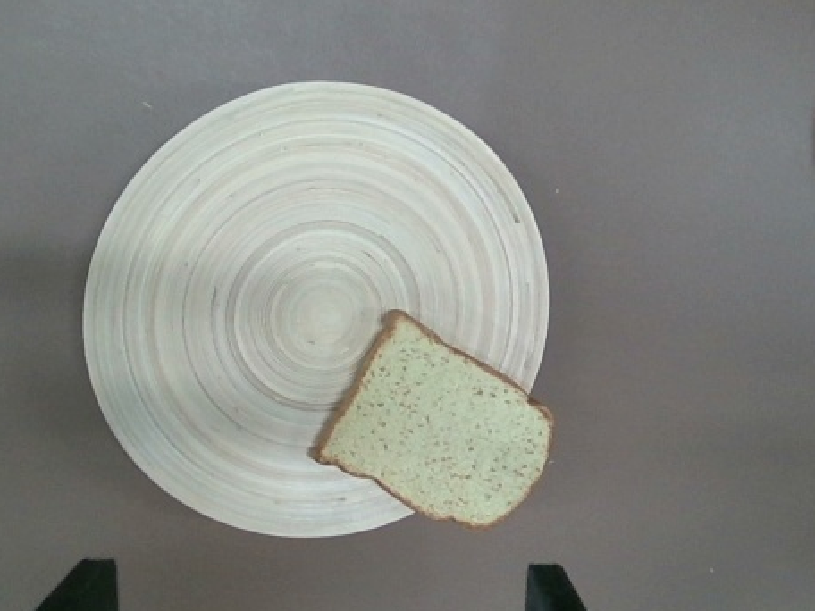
gripper close to the plate seen at <313, 208>: should it move right or left to line up?
A. left
B. right
A
Considering only the image, should the bread be slid left or right to align with the gripper?
A. right
B. left
B
In which vertical direction, as seen in the image, should the gripper move to get closer to the plate seen at <313, 208>?
A. up
B. down
A
